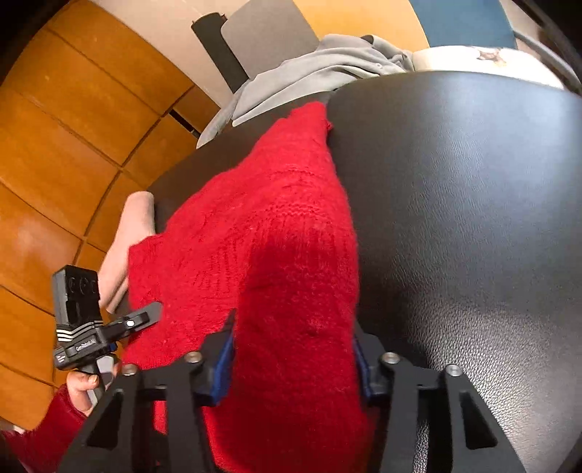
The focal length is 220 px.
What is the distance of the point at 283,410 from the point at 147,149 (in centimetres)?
122.9

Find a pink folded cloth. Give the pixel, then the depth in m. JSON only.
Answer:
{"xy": [127, 240], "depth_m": 0.410}

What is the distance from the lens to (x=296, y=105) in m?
0.312

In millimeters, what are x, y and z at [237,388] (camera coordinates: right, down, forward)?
(-22, 55, 77)

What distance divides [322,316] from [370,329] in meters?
0.051

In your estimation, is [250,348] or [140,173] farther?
[140,173]

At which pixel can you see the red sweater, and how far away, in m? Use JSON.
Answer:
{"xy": [276, 255], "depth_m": 0.101}

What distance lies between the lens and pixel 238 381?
0.259 ft

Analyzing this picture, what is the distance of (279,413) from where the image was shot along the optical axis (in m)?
0.066

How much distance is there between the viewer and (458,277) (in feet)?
0.329

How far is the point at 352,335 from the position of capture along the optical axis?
0.088m

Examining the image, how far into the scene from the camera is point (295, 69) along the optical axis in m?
0.520

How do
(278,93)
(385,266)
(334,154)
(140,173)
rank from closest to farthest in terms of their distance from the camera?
(385,266) → (334,154) → (278,93) → (140,173)

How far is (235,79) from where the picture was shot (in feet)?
2.787

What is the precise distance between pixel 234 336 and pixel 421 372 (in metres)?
0.078

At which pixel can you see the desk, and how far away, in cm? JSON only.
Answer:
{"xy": [473, 182], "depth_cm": 11.3}

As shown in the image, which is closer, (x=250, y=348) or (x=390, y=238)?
(x=250, y=348)

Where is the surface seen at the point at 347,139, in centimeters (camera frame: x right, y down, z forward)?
(5.9, -11.8, 20.3)

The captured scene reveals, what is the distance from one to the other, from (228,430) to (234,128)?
1.686 ft

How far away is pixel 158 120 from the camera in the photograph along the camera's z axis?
88.0cm
